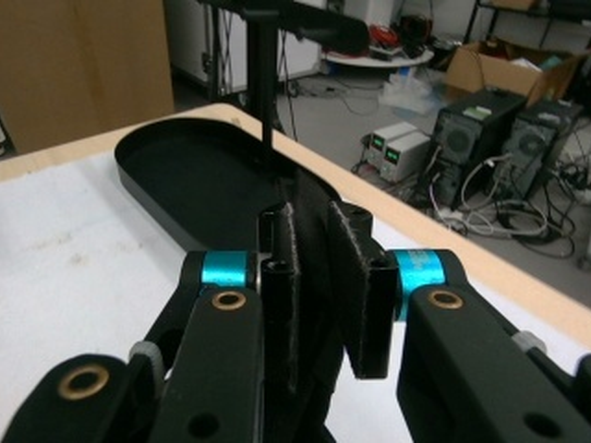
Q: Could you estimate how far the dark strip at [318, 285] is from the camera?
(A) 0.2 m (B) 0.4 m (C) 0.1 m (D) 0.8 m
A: (C) 0.1 m
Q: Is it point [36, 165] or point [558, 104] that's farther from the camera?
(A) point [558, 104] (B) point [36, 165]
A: (A) point [558, 104]
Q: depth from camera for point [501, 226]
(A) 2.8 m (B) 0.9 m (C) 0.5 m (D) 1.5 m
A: (D) 1.5 m
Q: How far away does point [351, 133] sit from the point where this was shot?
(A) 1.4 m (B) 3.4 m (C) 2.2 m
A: (C) 2.2 m
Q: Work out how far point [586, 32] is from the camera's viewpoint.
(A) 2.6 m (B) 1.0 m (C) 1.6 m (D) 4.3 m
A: (A) 2.6 m
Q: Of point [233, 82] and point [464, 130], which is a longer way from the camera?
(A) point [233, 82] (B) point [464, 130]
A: (A) point [233, 82]
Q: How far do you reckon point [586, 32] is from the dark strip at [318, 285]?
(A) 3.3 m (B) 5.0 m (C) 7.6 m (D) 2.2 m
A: (A) 3.3 m
